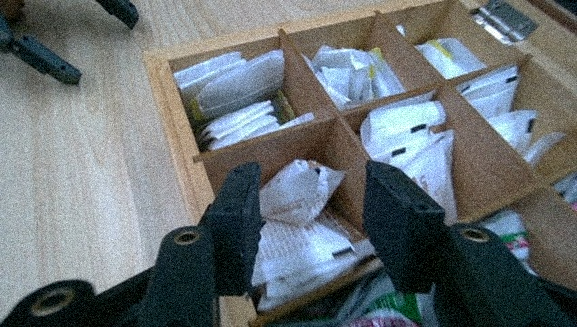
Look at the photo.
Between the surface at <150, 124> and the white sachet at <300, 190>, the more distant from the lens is the surface at <150, 124>.
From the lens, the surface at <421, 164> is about 154 millimetres away.
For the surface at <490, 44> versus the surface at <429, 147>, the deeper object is the surface at <490, 44>.
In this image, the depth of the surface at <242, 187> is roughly 83 millimetres.
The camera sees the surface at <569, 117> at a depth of 174 millimetres.
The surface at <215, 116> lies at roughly 186 millimetres from the camera.
